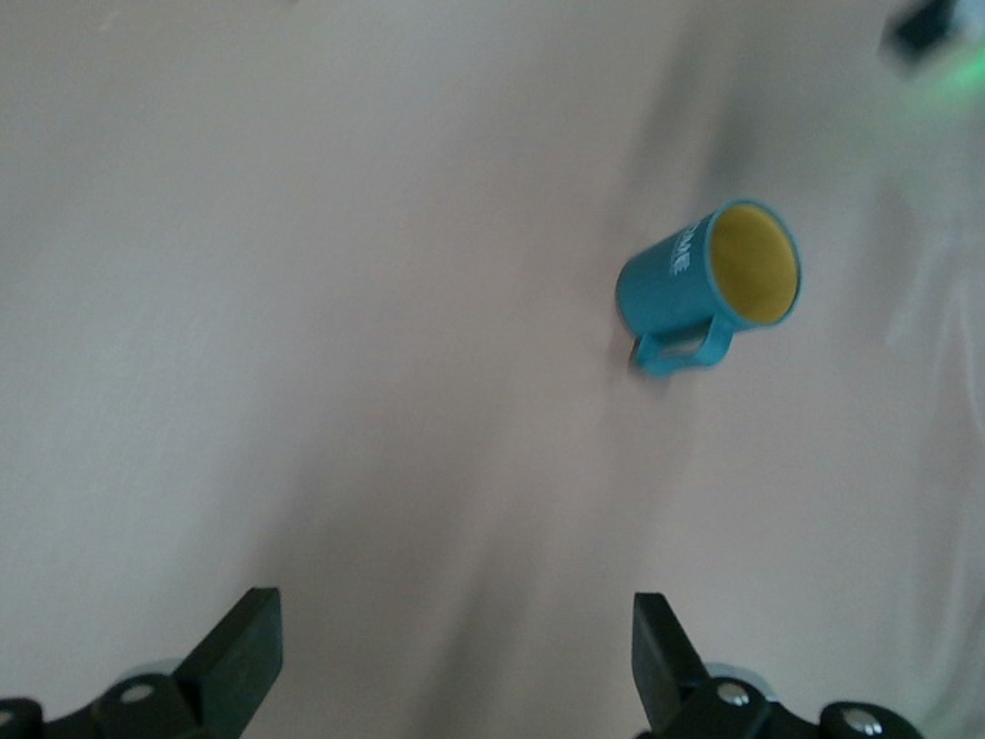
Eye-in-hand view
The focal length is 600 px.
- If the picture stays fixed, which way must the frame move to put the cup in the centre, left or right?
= right
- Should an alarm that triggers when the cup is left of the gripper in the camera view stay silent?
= yes
